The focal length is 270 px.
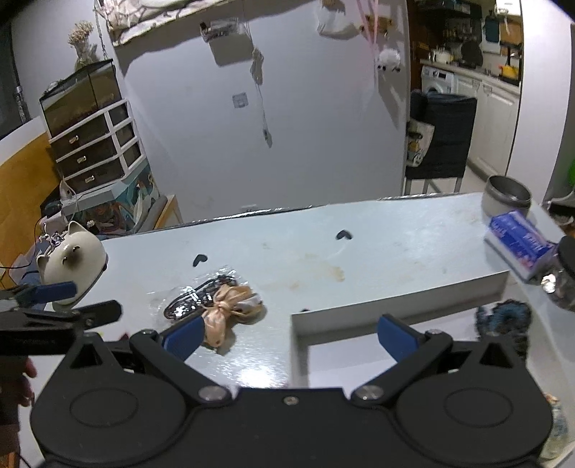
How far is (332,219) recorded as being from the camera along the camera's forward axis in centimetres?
50.0

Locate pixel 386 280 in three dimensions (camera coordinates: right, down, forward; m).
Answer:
(0.139, 0.045, 0.380)

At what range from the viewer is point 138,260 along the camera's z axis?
489 millimetres

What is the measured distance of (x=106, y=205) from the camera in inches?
32.63

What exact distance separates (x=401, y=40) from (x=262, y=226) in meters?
0.924

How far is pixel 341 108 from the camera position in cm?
95.0

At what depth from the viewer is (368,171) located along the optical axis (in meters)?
1.144

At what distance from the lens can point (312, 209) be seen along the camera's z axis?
0.529m

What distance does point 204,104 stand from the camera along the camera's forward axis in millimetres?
914

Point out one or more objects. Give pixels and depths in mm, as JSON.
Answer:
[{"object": "cat-faced ceramic pot", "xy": [72, 259], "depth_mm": 402}, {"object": "metal tin", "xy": [507, 198], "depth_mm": 389}, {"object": "white tray", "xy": [395, 299], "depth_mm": 300}, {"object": "dark teal knitted scrunchie", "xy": [503, 319], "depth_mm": 243}, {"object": "tabletop", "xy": [377, 248], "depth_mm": 430}, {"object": "blue tissue pack", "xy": [518, 247], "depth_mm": 324}]

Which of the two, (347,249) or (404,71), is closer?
(347,249)

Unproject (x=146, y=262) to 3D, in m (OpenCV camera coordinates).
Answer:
(-0.296, 0.025, 0.481)

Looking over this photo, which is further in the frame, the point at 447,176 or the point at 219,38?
the point at 447,176

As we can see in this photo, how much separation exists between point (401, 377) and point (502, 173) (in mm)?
2269

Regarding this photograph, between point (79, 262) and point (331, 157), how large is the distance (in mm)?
998

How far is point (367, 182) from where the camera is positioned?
3.865 ft

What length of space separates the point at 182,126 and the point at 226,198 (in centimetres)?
40.0

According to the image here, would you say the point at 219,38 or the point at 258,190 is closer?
the point at 219,38
